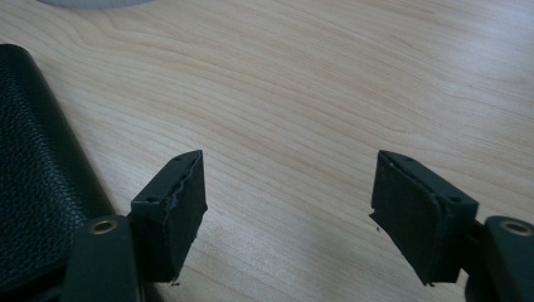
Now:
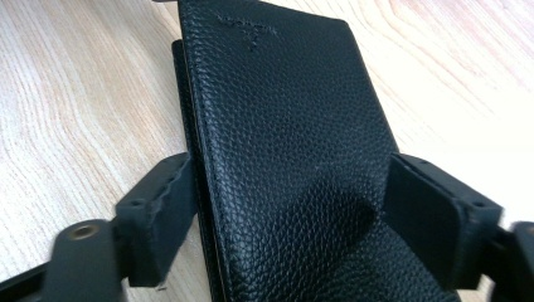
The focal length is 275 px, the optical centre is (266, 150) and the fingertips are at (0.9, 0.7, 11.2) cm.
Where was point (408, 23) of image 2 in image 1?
[130, 30]
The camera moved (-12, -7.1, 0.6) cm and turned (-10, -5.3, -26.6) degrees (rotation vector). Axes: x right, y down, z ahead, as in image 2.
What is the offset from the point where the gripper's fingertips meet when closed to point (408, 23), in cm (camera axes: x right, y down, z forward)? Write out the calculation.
In image 1: (130, 30)
Lens distortion: small
Corrected for the turn = (130, 30) rotated by (10, 5.3, 26.6) degrees = (230, -75)
Shift in x = 230 - 408 = -178 px
Pixels from centre = 230 - 266 = -36 px
Depth = (focal length * move right - pixels from centre * move ahead) / shift = (275 * (-12) - (-36) * 0.6) / (-178) = (-3300 - (-21.6)) / (-178) = -3278.4 / (-178) = 18.4 cm
Right of the camera = (x - centre x) * depth / focal length = (408 - 266) * 18.4 / 275 = 9.5 cm
Down from the camera = (y - centre y) * depth / focal length = (23 - 150) * 18.4 / 275 = -8.5 cm
Offset = (right, down, depth) - fingertips = (9.5, -8.5, 18.4) - (0.9, 0.7, 11.2) = (8.6, -9.2, 7.2) cm
Between the fingers? no
